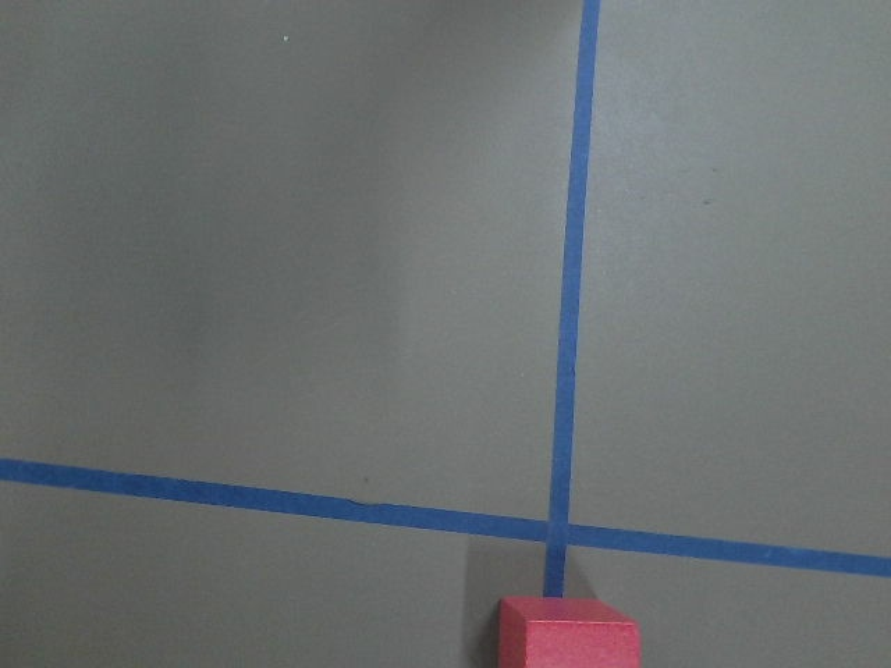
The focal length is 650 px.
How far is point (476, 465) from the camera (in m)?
0.323
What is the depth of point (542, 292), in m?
0.343
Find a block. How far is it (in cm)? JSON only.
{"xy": [546, 632], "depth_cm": 26.5}
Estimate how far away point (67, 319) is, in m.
0.319
